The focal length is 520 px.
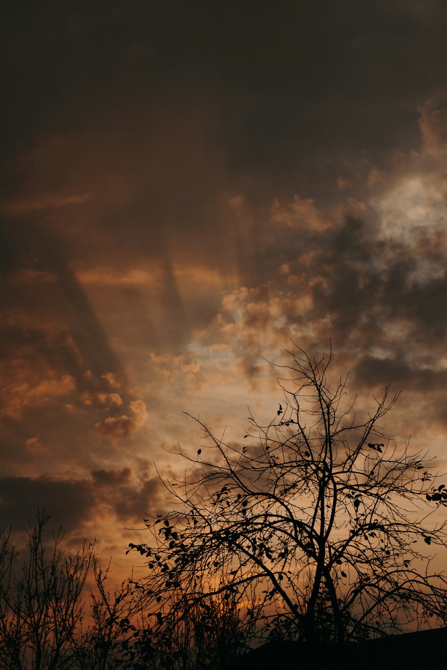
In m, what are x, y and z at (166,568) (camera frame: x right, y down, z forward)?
(-1.11, 4.53, 10.14)

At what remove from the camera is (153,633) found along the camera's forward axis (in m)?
9.54

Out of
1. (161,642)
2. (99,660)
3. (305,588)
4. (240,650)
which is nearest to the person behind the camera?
(161,642)

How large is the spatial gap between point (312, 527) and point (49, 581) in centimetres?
1545

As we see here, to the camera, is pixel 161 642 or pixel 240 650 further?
pixel 240 650

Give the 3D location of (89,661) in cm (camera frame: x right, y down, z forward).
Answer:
(-562, 1368, 2188)

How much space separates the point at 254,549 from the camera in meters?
10.5

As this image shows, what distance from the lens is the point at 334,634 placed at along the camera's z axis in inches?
447

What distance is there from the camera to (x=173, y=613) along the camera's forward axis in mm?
9734

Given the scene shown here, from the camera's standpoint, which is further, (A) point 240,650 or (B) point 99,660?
(B) point 99,660

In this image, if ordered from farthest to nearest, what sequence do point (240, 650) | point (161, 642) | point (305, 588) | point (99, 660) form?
1. point (99, 660)
2. point (305, 588)
3. point (240, 650)
4. point (161, 642)

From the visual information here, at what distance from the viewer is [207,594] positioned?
9.89 m

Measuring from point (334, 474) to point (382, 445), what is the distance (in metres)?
1.27

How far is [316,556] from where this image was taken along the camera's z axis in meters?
10.7

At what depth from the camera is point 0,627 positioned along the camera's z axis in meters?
21.5

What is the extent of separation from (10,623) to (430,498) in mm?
19658

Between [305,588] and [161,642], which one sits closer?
[161,642]

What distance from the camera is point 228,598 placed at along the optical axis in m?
10.6

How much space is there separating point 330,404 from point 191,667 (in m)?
10.7

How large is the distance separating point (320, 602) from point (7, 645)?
15997 millimetres

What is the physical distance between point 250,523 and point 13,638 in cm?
1637

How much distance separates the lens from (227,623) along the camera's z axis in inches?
404

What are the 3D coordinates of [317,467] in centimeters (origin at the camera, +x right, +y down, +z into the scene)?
(204, 288, 1137)
